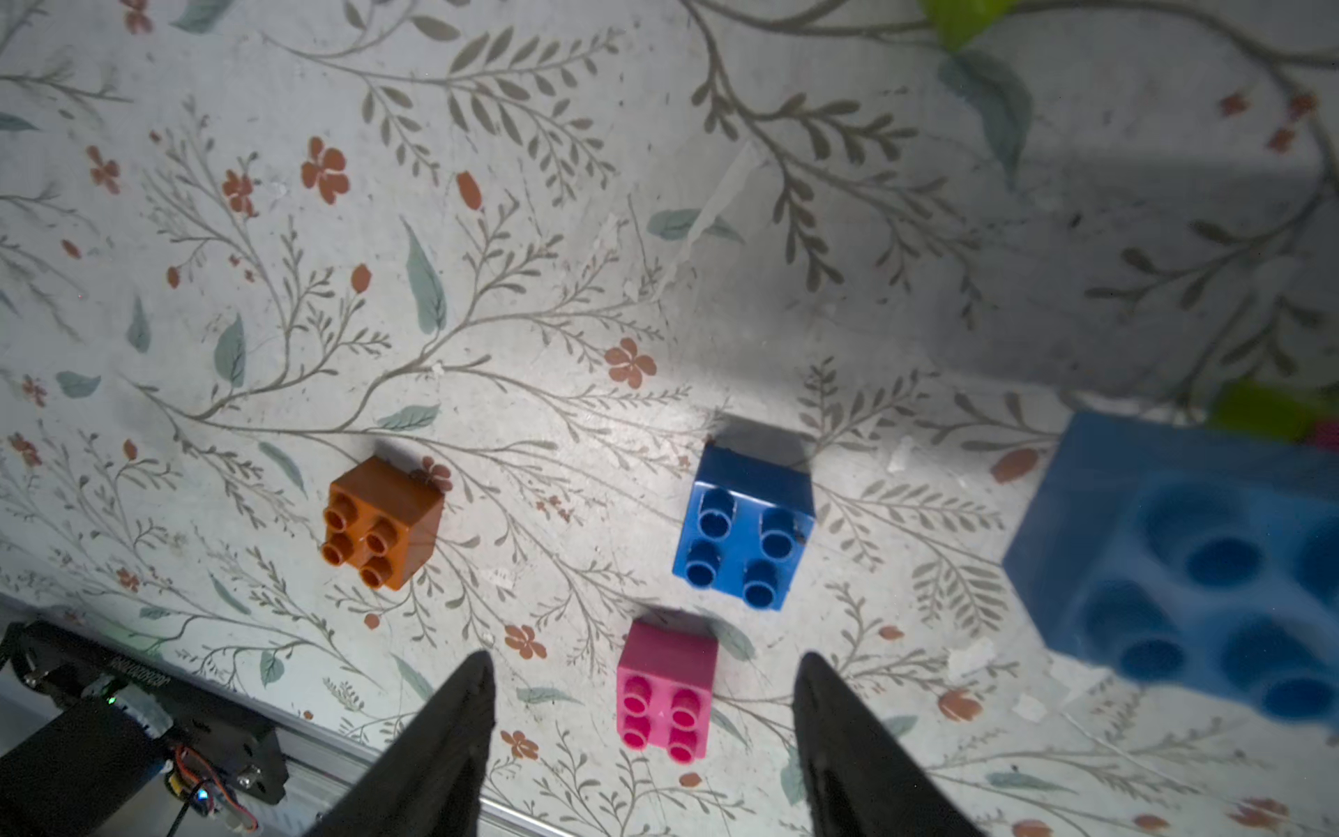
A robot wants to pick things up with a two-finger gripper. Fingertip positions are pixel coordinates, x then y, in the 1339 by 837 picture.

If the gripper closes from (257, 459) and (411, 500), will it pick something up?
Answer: No

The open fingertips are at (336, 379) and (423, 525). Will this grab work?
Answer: No

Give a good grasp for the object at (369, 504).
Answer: [[318, 494], [481, 545]]

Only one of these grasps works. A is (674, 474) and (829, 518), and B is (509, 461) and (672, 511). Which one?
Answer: A

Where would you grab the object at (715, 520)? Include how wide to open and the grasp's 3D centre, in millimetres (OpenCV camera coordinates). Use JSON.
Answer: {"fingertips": [[653, 490], [838, 544]], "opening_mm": 54, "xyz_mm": [27, 29, 137]}

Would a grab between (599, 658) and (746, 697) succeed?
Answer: Yes

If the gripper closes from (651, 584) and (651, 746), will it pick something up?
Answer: Yes

